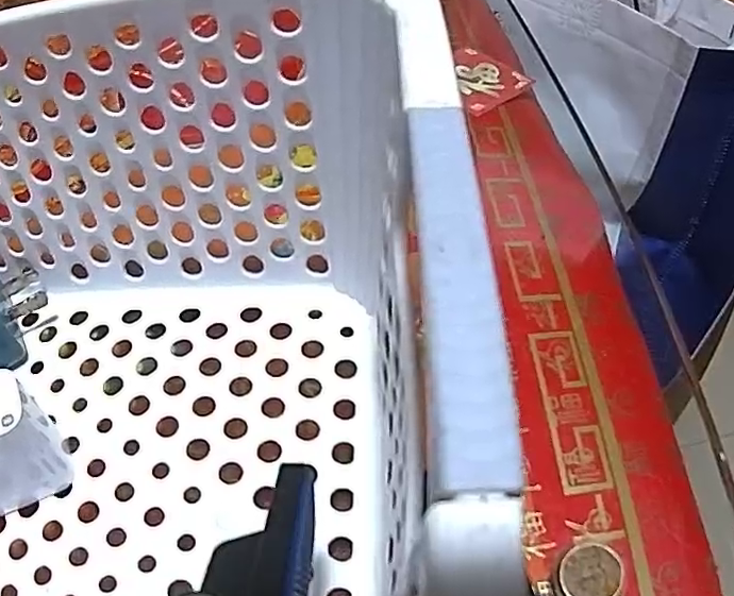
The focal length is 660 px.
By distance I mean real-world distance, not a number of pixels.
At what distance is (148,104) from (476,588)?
175 millimetres

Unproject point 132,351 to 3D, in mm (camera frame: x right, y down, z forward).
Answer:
(-82, 18, 220)

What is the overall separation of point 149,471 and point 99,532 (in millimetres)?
25

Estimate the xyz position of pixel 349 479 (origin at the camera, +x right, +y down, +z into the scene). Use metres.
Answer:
(-0.005, 0.053, 0.187)

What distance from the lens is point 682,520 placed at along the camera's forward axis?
0.627ft

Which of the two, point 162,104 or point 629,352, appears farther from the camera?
point 629,352

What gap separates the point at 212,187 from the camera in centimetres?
21.3

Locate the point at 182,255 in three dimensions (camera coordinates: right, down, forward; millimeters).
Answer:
(-66, -15, 229)

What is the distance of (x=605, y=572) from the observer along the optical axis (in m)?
0.18

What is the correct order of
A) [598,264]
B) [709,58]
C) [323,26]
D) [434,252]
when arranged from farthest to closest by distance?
[709,58]
[598,264]
[323,26]
[434,252]

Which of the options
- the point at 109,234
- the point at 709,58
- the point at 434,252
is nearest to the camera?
the point at 434,252

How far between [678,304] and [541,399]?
375 mm

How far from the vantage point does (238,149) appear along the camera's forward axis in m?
0.20

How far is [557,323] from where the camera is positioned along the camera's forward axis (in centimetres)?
24.4

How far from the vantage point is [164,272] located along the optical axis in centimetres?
23.3

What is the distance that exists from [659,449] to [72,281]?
0.738 feet

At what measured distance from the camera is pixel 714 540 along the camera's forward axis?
0.19 m

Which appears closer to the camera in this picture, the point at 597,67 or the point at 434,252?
the point at 434,252

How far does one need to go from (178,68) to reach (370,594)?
16.4 cm

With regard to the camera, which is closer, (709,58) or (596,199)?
(596,199)

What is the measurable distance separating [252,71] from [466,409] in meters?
0.14

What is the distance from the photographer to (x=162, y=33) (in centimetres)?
17.9

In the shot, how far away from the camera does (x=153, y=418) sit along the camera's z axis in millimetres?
201
